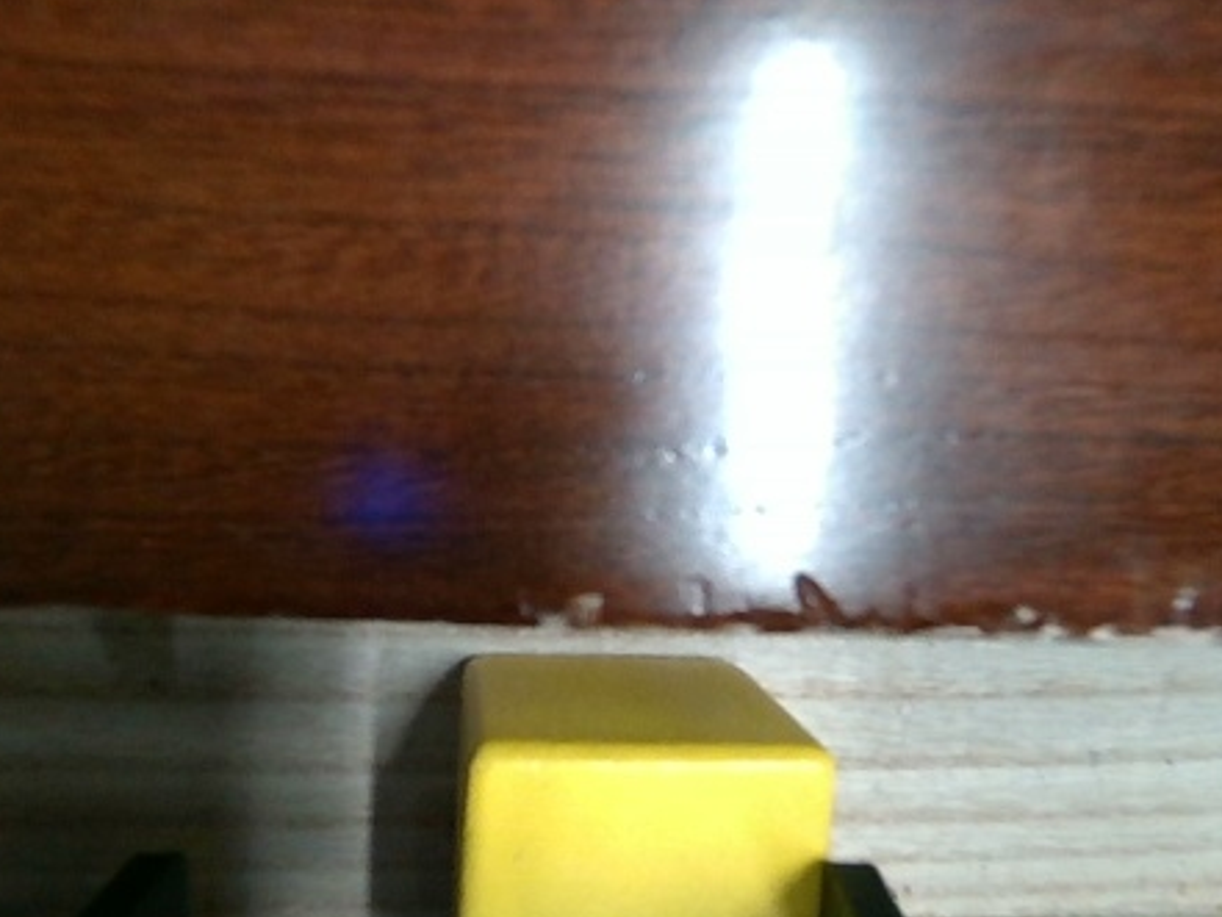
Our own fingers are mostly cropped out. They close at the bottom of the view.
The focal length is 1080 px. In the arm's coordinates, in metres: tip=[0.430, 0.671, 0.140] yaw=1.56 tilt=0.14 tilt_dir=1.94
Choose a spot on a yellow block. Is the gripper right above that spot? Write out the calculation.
Yellow block: pixel (644, 796)
Spot straight below the gripper: (515, 887)
Error right in the image ≈ 0.016 m
Error up in the image ≈ 0.021 m
Image right, in the arm's axes = (cos(yaw), sin(yaw)) = (cos(1.56), sin(1.56)) = (0.011, 1.000)
Image up, in the arm's axes = (-sin(yaw), cos(yaw)) = (-1.000, 0.011)
Move = error right × image right + error up × image up = 0.016 × (0.011, 1.000) + 0.021 × (-1.000, 0.011) = (-0.021, 0.016) m
New position = tip + move = (0.430, 0.671) + (-0.021, 0.016) = (0.409, 0.687) m
Length of the move = √((-0.021)² + 0.016²) = 0.026 m
Lined up (within 0.02 m)? 0.026 ≥ 0.02, so no
